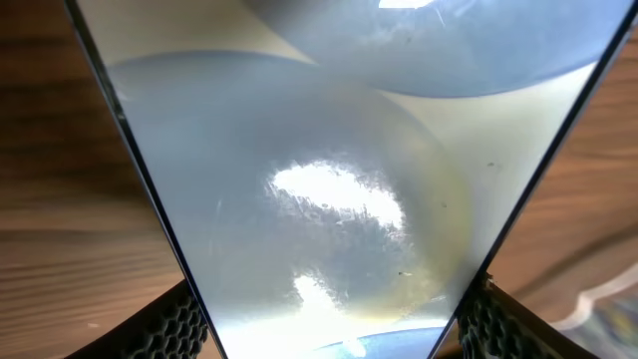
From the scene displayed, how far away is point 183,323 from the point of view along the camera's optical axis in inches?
3.14

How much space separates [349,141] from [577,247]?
0.886 feet

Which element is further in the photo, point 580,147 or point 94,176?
point 580,147

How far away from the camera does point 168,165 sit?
61mm

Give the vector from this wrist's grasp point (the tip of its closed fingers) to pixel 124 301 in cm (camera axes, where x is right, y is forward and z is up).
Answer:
(-6.8, 1.8, -0.9)

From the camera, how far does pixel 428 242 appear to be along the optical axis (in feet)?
0.255

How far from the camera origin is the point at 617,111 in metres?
0.119

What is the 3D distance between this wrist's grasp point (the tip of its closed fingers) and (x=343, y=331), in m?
0.014

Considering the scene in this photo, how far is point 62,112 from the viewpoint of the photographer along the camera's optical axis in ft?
0.200

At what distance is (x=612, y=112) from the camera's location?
119 mm

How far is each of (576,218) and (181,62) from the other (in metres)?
0.230

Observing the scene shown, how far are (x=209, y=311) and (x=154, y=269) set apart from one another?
0.098ft

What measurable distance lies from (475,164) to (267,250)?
4.9cm

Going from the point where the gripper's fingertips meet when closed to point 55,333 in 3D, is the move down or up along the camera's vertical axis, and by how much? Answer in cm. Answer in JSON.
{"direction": "down", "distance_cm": 2.1}

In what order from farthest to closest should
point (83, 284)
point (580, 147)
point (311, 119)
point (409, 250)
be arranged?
point (580, 147) → point (83, 284) → point (409, 250) → point (311, 119)

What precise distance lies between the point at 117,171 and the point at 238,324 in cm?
5.3

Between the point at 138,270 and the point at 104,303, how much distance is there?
0.074 feet

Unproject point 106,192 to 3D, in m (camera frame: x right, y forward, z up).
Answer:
(-0.052, 0.077, -0.003)

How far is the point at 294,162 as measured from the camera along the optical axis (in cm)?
6.3

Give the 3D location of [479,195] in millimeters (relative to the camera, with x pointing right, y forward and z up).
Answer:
(35, 71, -3)

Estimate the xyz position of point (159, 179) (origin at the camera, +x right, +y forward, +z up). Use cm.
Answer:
(-3.2, 6.3, 0.0)

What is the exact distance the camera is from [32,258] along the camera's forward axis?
3.38 inches

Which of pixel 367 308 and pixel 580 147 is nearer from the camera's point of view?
pixel 367 308

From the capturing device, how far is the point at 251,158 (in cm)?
6.2

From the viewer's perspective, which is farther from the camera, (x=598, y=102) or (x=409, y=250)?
(x=598, y=102)

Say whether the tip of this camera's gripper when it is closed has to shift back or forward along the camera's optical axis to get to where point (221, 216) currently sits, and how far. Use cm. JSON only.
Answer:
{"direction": "back", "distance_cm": 2.6}

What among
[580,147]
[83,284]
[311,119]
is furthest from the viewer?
[580,147]
